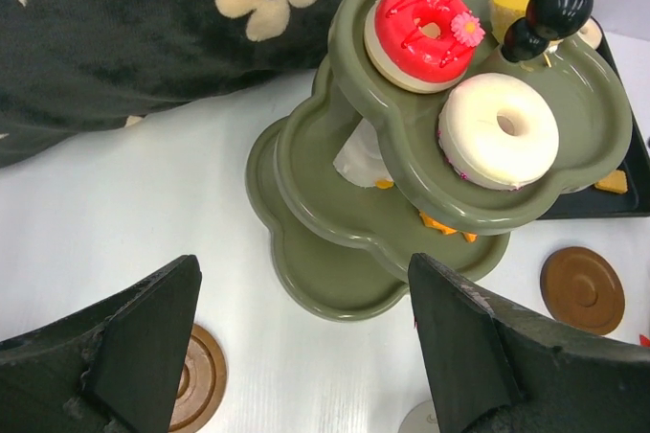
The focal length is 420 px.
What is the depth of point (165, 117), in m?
0.479
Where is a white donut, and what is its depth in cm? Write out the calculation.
Location: (498, 131)
Edges: (444, 107), (555, 157)
Size in the image = √((555 - 444)² + (157 - 107)²) = 122 px
Real size ≈ 6.7 cm
Depth = focal length · real size / size in the image = 420 · 6.7 / 122 = 23.1 cm
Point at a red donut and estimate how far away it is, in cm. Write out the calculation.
Location: (425, 34)
Edges: (382, 73), (462, 1)
Size in the image = √((462 - 382)² + (73 - 1)²) = 108 px
Real size ≈ 6.4 cm
Depth = focal length · real size / size in the image = 420 · 6.4 / 108 = 24.9 cm
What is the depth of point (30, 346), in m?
0.072
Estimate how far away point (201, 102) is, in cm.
49.4
